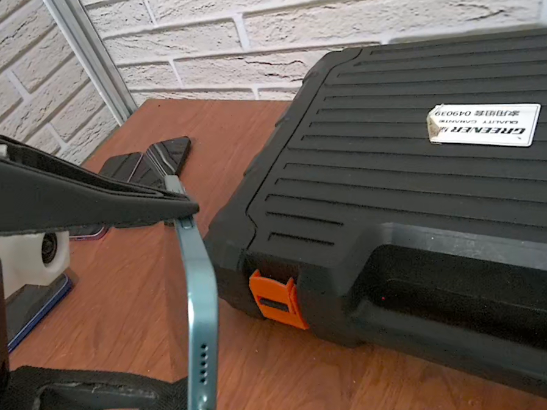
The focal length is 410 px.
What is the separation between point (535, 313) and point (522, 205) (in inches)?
2.19

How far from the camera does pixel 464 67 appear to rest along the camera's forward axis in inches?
13.85

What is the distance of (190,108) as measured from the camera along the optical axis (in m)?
0.646

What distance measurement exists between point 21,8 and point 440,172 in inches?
24.75

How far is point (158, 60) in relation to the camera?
0.653 metres

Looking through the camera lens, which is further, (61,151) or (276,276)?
(61,151)

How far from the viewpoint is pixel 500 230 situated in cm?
23.8

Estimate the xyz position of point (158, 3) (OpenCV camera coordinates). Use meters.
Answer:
(-0.164, -0.259, 0.579)

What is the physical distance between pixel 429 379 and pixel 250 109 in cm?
40.9

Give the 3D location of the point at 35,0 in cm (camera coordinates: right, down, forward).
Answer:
(-36.5, -28.9, 61.2)

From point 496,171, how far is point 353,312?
0.385ft

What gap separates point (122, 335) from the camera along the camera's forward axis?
0.367 meters

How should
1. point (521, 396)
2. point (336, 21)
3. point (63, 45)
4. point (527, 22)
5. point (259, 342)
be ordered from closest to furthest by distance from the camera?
point (521, 396) < point (259, 342) < point (527, 22) < point (336, 21) < point (63, 45)

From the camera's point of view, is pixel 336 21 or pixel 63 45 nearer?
pixel 336 21

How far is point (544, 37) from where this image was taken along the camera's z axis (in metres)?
0.345

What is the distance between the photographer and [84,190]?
0.120 metres

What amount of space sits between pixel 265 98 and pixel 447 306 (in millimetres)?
399

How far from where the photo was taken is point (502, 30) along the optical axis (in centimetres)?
39.6

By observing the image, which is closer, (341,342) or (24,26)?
(341,342)

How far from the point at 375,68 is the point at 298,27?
5.59 inches

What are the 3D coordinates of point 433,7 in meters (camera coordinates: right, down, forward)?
(0.143, -0.168, 0.413)

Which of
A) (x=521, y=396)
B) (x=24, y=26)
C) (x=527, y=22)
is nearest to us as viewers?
(x=521, y=396)

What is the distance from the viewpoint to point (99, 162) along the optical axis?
622 mm
